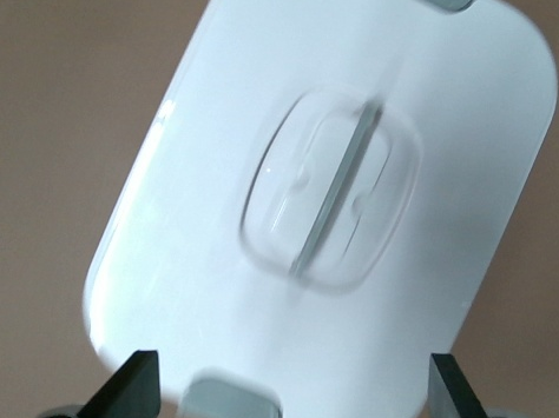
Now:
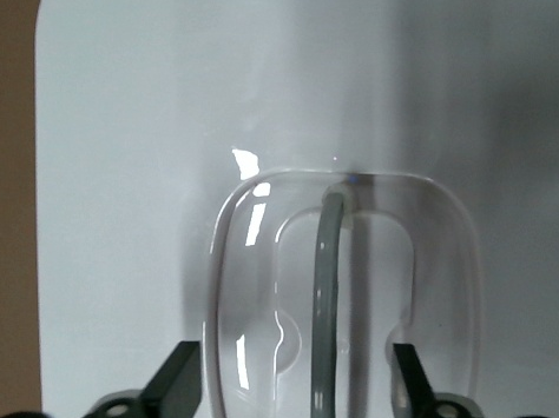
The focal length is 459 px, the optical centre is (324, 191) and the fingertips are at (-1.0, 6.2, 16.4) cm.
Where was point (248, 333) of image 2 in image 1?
[281, 165]
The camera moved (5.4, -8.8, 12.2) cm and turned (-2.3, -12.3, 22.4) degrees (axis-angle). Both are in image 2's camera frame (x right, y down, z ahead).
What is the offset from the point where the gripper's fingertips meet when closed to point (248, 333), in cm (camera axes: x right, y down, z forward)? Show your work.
Match in image 1: (281, 165)
Lens distortion: small
With the camera's turn undone = (281, 165) rotated by (2.3, 12.3, -22.4) degrees = (367, 146)
Shift in y = 146 - 333 = -187 px
Pixels from centre = 146 - 191 = -45 px
Depth = (focal length * move down - pixels from centre * move ahead) / shift = (459 * (-8.8) - (-45) * 12.2) / (-187) = (-4039.2 - (-549)) / (-187) = -3490.2 / (-187) = 18.7 cm
Right of the camera = (x - centre x) * depth / focal length = (248 - 324) * 18.7 / 459 = -3.1 cm
Down from the camera = (y - centre y) * depth / focal length = (333 - 191) * 18.7 / 459 = 5.8 cm
Offset = (right, down, depth) - fingertips = (-3.1, 5.8, 18.7) - (-1.0, 6.2, 16.4) = (-2.1, -0.4, 2.3) cm
If I closed now, would that point be between the fingertips? no
